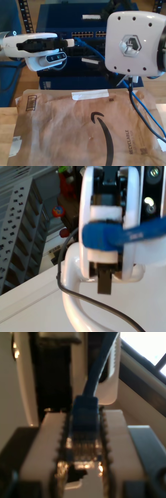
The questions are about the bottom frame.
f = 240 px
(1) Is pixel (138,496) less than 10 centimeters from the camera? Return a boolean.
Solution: true
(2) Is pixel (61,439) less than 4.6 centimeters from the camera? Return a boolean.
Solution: false
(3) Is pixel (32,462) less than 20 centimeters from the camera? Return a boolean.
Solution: true
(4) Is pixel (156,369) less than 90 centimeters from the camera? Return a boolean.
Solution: false
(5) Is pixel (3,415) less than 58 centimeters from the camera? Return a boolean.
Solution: false
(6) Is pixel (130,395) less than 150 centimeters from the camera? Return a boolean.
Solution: false
